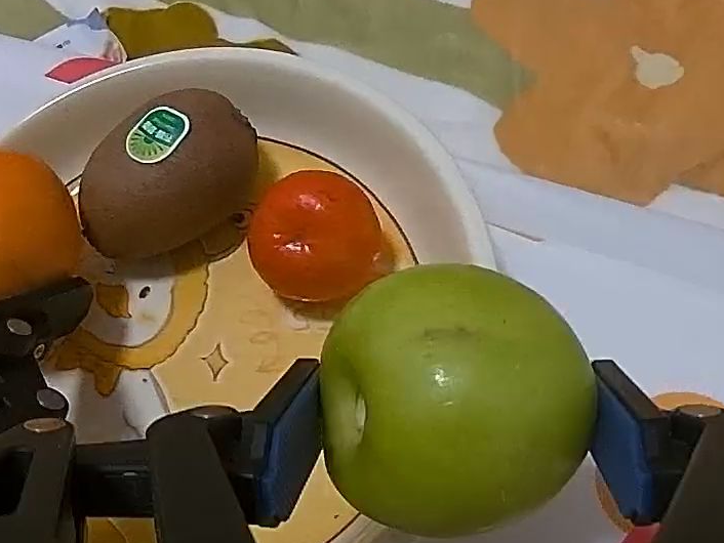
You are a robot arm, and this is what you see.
Trimming the picture strip by strip from its top, does the green apple survive longer than the kiwi?
Answer:
yes
If a depth cutoff kept only the closer of the green apple and the kiwi, would the green apple be kept?
Answer:
yes
If this photo were rotated 180 degrees, which side of the kiwi would the green apple be on: left or right?
Answer:
left
Is the green apple's pixel column index in the image higher than the kiwi's?
Answer:
yes
Suppose someone insists the green apple is not farther from the camera than the kiwi. Are they wrong or right?
Answer:
right
